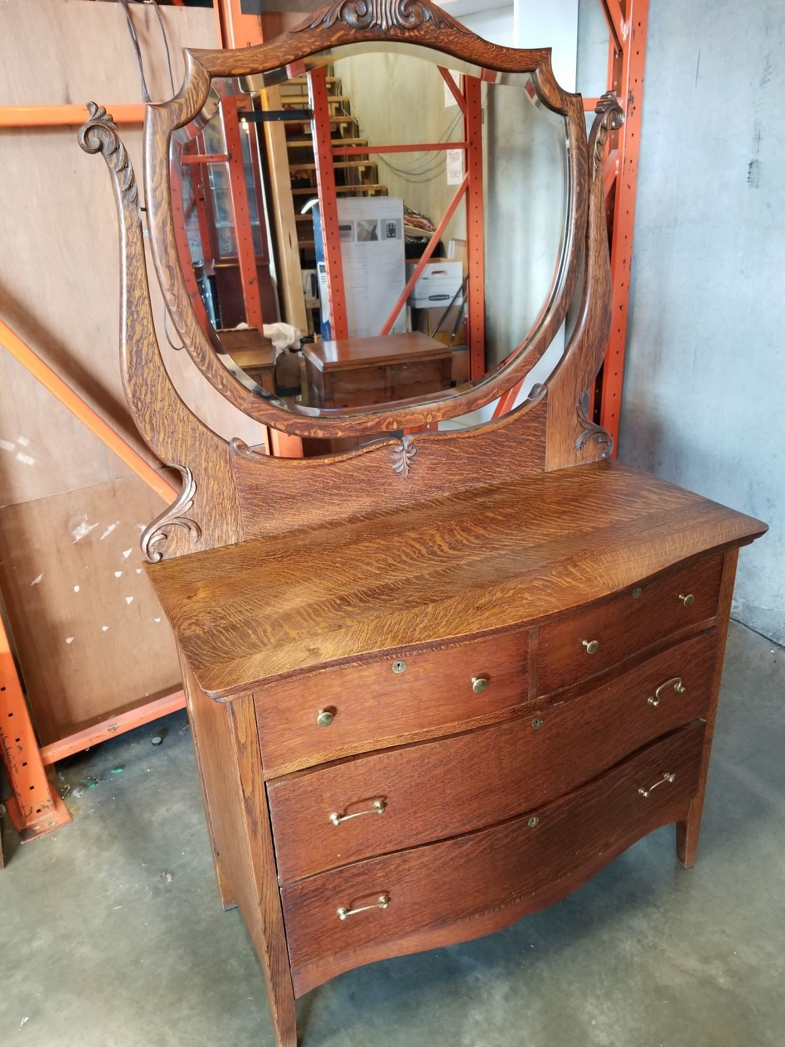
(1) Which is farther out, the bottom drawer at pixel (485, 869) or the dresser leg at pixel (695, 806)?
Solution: the dresser leg
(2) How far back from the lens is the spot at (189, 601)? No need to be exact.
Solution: 1.7m
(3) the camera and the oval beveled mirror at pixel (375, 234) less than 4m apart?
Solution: yes
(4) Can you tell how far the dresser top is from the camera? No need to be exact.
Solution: 1.8m
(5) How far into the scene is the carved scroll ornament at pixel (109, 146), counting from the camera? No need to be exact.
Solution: 1.7m
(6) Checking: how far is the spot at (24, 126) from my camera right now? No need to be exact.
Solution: 2.1m
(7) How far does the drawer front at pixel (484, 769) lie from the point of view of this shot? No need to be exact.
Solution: 1.8m
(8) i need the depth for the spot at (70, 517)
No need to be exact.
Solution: 2.4m
